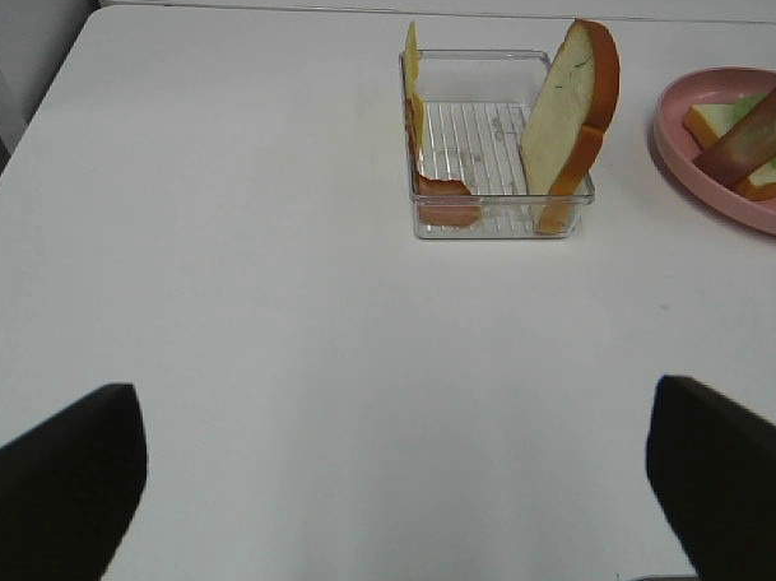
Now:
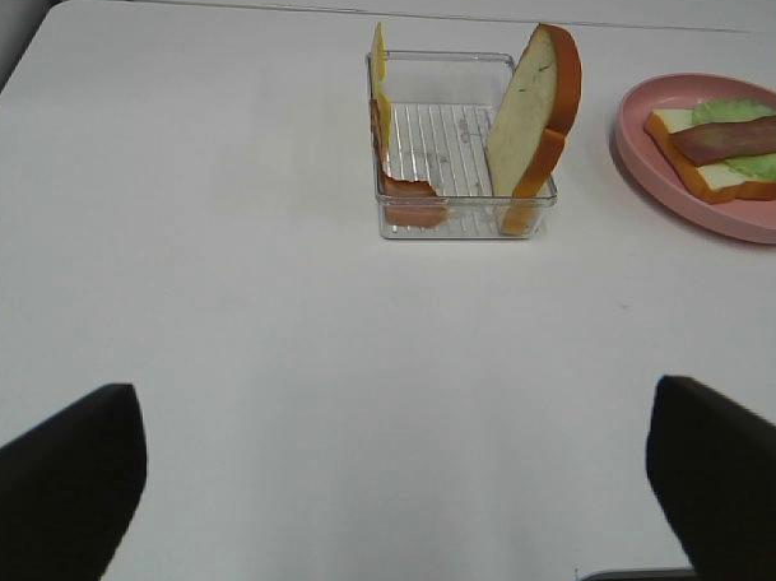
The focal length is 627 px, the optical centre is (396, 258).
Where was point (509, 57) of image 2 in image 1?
[543, 54]
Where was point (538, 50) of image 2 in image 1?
[575, 46]
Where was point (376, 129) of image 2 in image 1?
[410, 128]
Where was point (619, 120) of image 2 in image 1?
[658, 115]
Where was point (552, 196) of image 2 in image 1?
[589, 194]
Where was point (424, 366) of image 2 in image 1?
[460, 366]
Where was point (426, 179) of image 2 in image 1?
[460, 178]
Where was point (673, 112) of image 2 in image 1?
[713, 107]
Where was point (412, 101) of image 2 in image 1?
[445, 100]
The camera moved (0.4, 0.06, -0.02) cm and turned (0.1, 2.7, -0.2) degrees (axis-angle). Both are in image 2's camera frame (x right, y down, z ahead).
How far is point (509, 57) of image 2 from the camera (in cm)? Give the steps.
Match in image 1: (543, 54)
Lens distortion: small
With the camera's turn undone = (543, 54) rotated by (-0.1, -2.7, 0.2) degrees = (513, 58)
Parallax in x = 513 - 509 = 4 px, too small to triangulate
Depth ≈ 57.1 cm
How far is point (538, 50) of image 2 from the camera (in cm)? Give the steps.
Match in image 1: (575, 46)
Lens distortion: small
With the camera's turn undone = (575, 46) rotated by (-0.1, -2.7, 0.2) degrees = (544, 50)
Parallax in x = 544 - 538 = 6 px, too small to triangulate
Depth ≈ 45.2 cm
